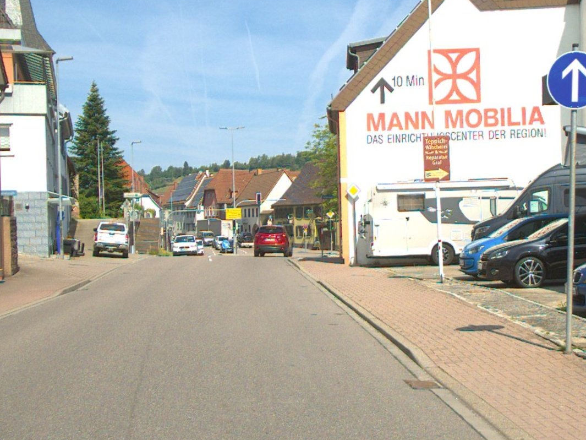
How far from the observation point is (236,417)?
7.29 meters

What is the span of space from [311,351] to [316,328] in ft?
8.64

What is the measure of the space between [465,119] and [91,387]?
26.4 meters

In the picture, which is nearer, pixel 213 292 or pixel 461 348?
pixel 461 348

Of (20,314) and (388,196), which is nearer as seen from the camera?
(20,314)

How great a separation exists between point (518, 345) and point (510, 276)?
28.5ft

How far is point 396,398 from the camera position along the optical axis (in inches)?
323

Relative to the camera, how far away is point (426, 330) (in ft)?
41.3

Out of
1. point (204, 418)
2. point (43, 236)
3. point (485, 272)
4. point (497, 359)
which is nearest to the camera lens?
point (204, 418)

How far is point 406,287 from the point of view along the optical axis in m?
19.3

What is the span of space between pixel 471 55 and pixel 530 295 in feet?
59.8

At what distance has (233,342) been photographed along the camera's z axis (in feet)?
39.0

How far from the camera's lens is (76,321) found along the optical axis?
15104 mm

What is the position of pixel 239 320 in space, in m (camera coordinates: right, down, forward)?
(-0.89, 1.58, 14.55)

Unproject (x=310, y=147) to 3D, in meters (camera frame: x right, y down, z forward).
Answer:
(1.16, -4.65, 60.31)

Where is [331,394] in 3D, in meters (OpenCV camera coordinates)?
(0.36, 1.55, 8.28)

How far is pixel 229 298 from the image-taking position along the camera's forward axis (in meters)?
19.3

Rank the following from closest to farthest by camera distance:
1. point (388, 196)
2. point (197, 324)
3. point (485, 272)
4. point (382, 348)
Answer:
1. point (382, 348)
2. point (197, 324)
3. point (485, 272)
4. point (388, 196)

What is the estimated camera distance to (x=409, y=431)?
685 cm

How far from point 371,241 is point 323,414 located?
23.9 m

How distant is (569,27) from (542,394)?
27.7m

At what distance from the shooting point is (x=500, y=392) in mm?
8381
